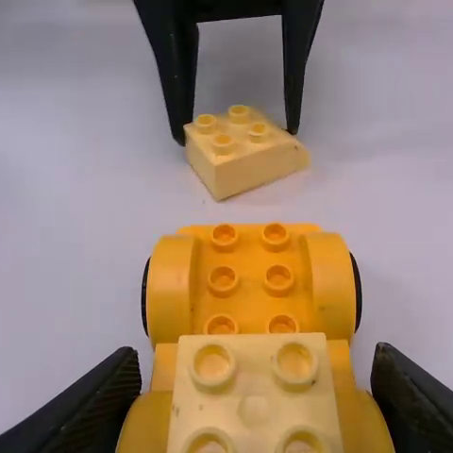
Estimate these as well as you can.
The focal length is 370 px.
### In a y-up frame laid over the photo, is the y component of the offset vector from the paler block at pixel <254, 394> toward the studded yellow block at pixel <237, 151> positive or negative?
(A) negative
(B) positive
B

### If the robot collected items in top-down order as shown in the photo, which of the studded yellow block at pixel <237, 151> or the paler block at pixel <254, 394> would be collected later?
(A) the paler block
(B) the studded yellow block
A

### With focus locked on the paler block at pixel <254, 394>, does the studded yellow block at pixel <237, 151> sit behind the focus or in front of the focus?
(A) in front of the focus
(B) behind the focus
B

